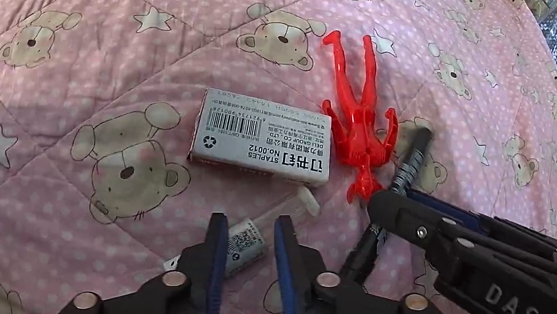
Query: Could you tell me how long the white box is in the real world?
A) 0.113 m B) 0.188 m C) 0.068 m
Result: C
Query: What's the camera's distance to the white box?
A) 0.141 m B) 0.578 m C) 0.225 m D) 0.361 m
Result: A
